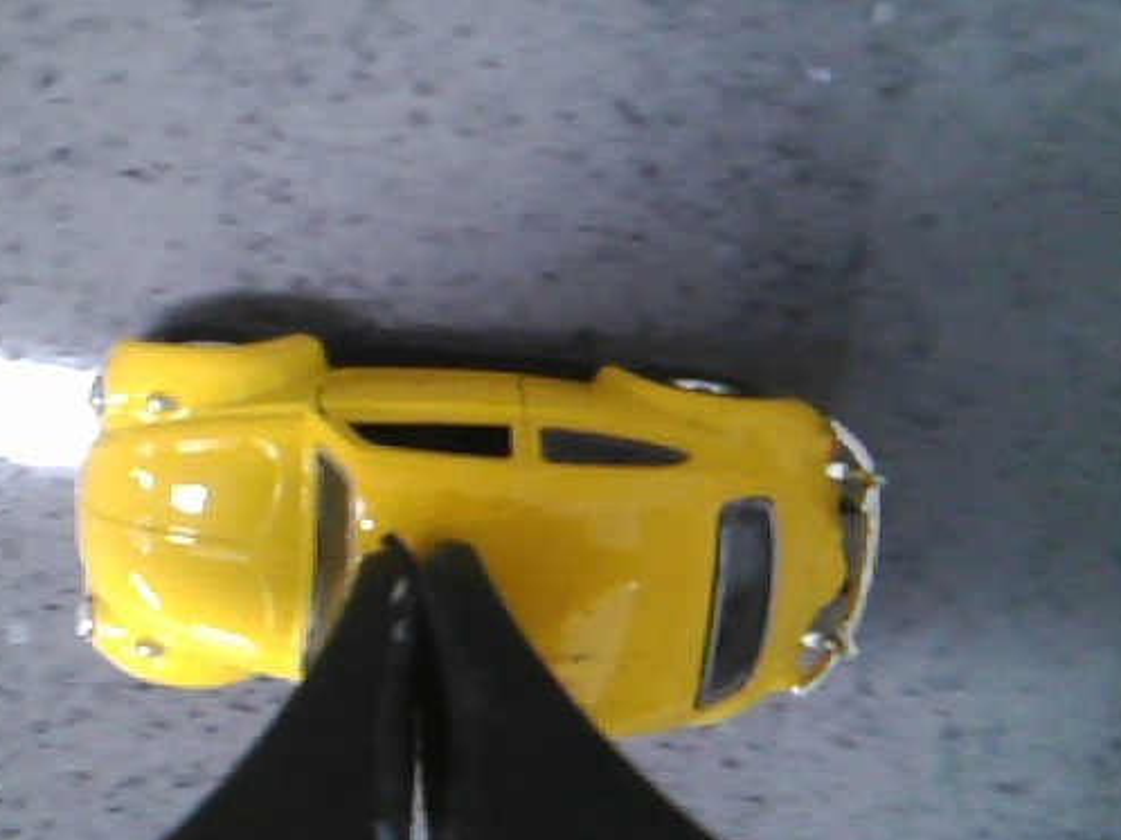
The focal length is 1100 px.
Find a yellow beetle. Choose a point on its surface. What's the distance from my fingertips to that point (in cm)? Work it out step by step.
Where the fingertips would meet: pixel (431, 633), depth ≈ 11.7 cm
Yellow beetle: pixel (674, 537), depth ≈ 12.6 cm
Forward = object depth − fingertip depth = 12.6 − 11.7 = 0.9 cm
Right of the fingertips ≈ 2.8 cm
Down from the fingertips ≈ -0.9 cm
Total distance = √(forward² + right² + down²) = √(0.9² + 2.8² + (-0.9)²) = 3.1 cm
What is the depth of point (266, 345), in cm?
13.7
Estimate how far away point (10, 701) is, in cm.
16.8
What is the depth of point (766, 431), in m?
0.14
